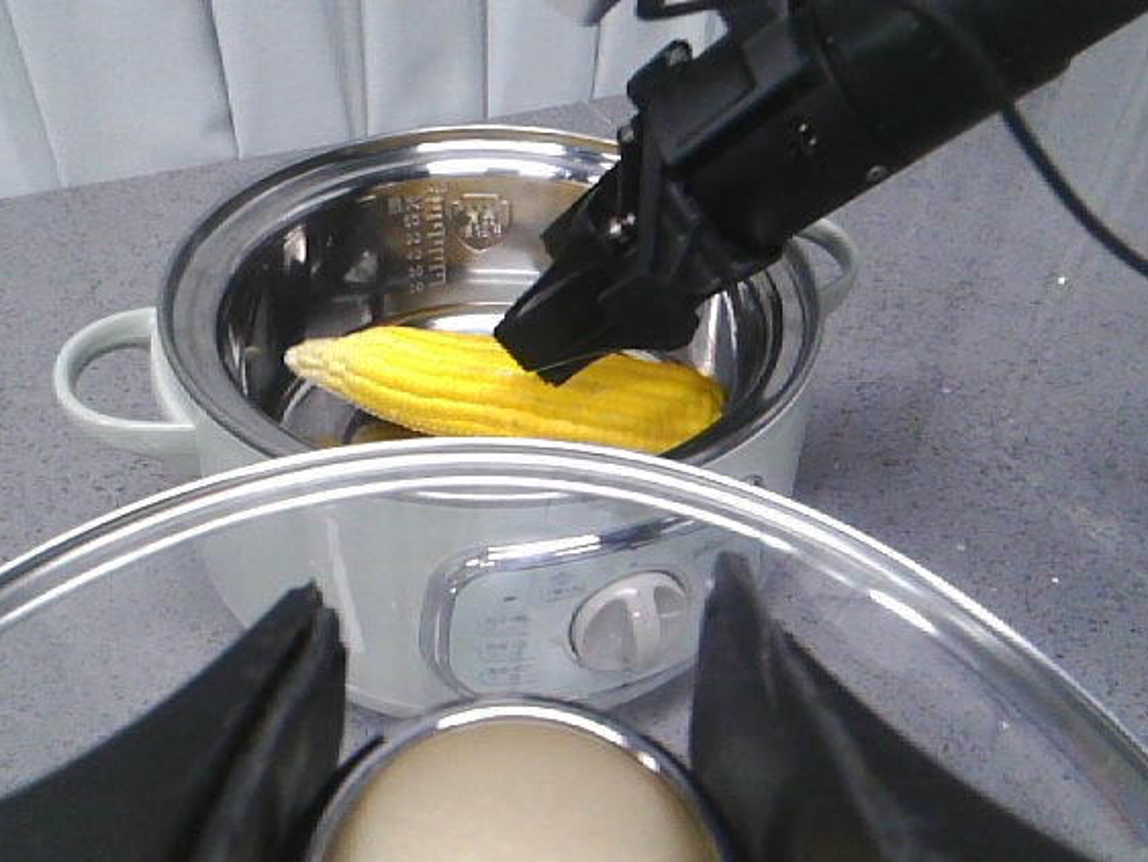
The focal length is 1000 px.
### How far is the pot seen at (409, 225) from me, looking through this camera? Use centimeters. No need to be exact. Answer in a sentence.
The range from the camera to the pot seen at (409, 225) is 45 centimeters.

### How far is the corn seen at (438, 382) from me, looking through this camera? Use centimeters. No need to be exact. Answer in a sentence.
The range from the camera to the corn seen at (438, 382) is 37 centimeters.

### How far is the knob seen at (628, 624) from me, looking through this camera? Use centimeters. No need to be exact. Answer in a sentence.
The range from the camera to the knob seen at (628, 624) is 31 centimeters.

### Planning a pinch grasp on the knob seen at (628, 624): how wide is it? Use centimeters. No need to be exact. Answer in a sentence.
In reality, the knob seen at (628, 624) is 4 centimeters wide.

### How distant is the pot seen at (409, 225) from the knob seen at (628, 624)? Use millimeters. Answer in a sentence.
Measured point to point, the knob seen at (628, 624) and the pot seen at (409, 225) are 226 millimeters apart.

